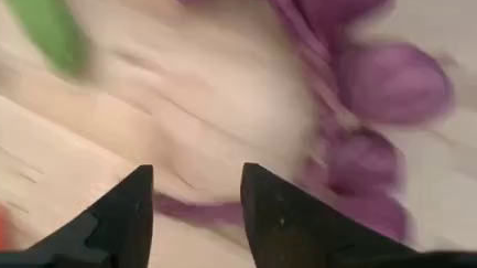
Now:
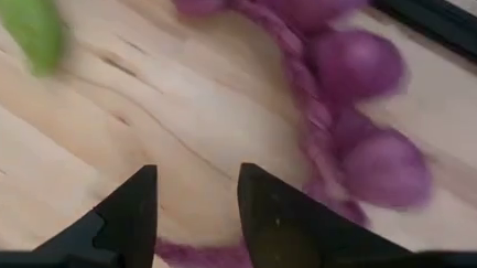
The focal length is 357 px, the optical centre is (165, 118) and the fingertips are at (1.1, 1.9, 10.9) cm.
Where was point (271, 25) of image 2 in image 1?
out of view
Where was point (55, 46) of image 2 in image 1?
[75, 53]
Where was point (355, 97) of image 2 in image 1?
[345, 22]
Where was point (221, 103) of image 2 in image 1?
[231, 75]
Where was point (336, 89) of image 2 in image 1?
[324, 17]
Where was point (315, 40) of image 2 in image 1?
out of view
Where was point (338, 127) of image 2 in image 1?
[339, 59]
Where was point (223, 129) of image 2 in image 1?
[235, 100]
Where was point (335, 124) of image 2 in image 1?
[336, 58]
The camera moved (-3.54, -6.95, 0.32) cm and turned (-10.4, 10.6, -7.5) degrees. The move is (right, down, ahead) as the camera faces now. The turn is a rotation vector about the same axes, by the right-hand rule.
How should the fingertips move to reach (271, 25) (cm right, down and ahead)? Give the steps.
Match in image 1: out of view, so can't triangulate
Depth ≈ 24.1 cm
Right of the camera = (x − centre x) × depth ÷ focal length = (271 − 165) × 24.1 ÷ 357 = 7.2 cm
Down from the camera = (y − centre y) × depth ÷ focal length = (25 − 118) × 24.1 ÷ 357 = -6.3 cm
From the fingertips = (right, down, depth) − fingertips = (7.2, -6.3, 24.1) − (1.1, 1.9, 10.9) = (6.1, -8.2, 13.2) cm
Would the fingertips close on that exact spot? no
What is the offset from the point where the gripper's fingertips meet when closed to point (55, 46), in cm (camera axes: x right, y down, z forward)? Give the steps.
Match in image 1: (75, 53)
Lens distortion: small
Without the rotation = (75, 53) rotated by (10.4, -10.6, 7.5) degrees = (8, -42)
Shift in y = -42 − 46 = -88 px
Pixels from centre = -42 − 118 = -160 px
Depth = (focal length × move down − pixels from centre × move ahead) ÷ shift = (357 × (-6.95) − (-160) × 0.32) ÷ (-88) = (-2481.15 − (-51.2)) ÷ (-88) = -2429.95 ÷ (-88) = 27.6 cm
Right of the camera = (x − centre x) × depth ÷ focal length = (55 − 165) × 27.6 ÷ 357 = -8.5 cm
Down from the camera = (y − centre y) × depth ÷ focal length = (46 − 118) × 27.6 ÷ 357 = -5.6 cm
From the fingertips = (right, down, depth) − fingertips = (-8.5, -5.6, 27.6) − (1.1, 1.9, 10.9) = (-9.6, -7.5, 16.7) cm
Would the fingertips close on that exact spot? no
